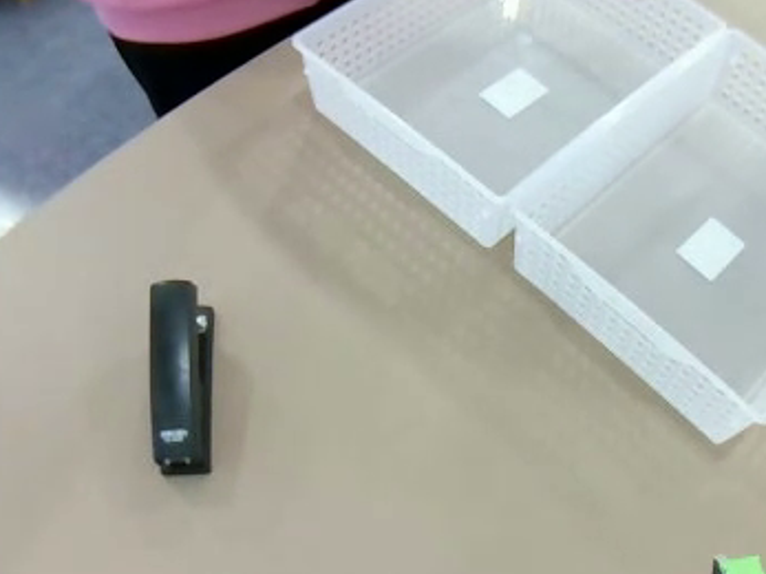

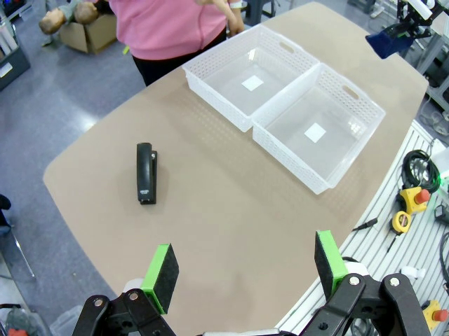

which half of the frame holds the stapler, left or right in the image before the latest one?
left
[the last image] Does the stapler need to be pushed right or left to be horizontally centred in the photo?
right
